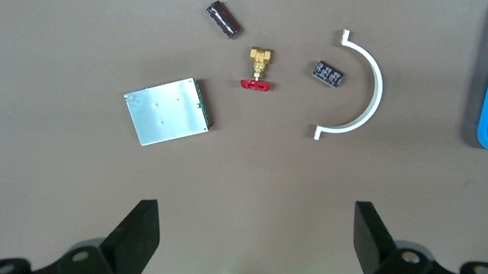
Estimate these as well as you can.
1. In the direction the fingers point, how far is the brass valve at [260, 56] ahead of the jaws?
Around 41 cm.
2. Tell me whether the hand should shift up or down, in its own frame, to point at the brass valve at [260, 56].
Up.
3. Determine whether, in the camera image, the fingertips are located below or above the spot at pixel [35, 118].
Below.
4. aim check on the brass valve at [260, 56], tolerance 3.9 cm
No.
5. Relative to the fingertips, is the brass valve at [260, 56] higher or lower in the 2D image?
Higher.
